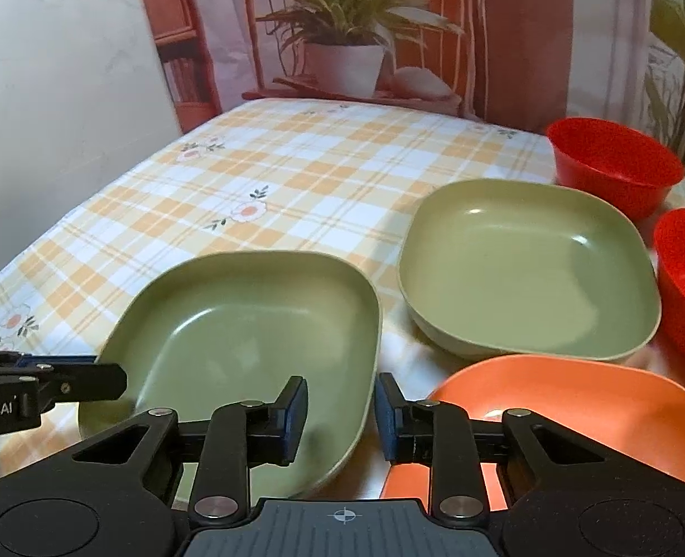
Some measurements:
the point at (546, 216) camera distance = 26.4cm.
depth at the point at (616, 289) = 21.3cm.
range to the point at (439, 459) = 7.1cm.
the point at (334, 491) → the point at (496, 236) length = 19.5cm.
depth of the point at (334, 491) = 15.0cm.
